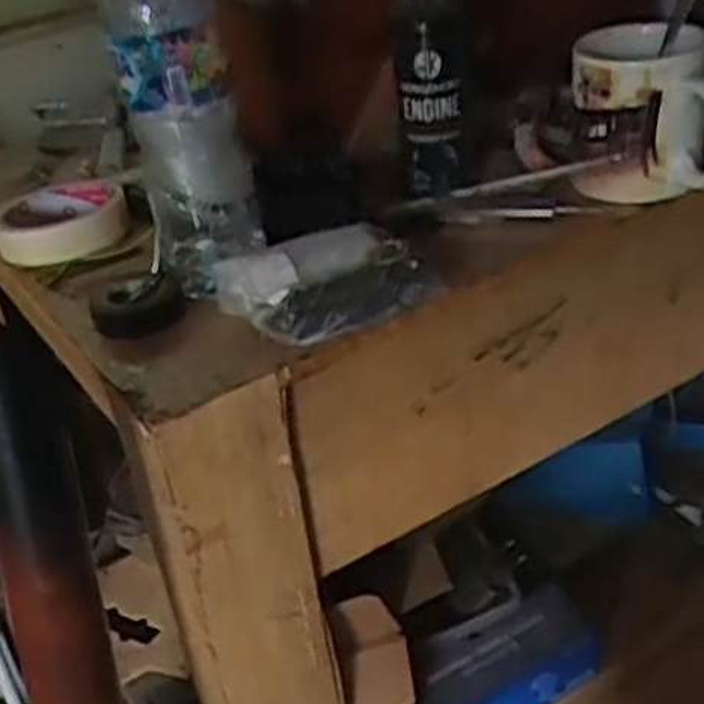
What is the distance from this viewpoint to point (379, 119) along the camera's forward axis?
2.171 ft

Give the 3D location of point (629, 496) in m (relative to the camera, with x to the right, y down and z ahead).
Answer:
(0.247, 0.129, 0.900)

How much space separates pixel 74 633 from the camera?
1.699 ft

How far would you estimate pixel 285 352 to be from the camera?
55.3cm

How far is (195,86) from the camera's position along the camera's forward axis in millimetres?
549

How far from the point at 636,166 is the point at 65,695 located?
0.452 metres

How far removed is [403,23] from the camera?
24.72 inches

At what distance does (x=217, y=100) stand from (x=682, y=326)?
374mm

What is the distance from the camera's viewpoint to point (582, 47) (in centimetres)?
65.3

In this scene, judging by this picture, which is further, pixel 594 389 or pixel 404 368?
pixel 594 389

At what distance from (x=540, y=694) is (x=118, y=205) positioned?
0.530 meters

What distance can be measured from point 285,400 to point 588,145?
257 mm

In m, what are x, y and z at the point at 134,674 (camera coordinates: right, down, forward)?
(-0.170, 0.253, 0.773)

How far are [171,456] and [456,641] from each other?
0.415 m

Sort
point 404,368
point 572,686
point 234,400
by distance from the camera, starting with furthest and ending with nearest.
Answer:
1. point 572,686
2. point 404,368
3. point 234,400

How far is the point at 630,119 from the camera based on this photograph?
62.4cm

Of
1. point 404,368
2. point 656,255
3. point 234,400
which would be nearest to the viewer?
point 234,400

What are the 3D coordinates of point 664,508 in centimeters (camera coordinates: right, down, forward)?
(30.0, 15.1, 97.5)

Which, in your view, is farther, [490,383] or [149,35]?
[490,383]

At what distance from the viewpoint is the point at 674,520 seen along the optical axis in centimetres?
97.4

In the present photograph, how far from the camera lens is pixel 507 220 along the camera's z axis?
2.132 feet

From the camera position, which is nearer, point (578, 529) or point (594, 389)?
point (594, 389)

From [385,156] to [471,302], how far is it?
0.134 m
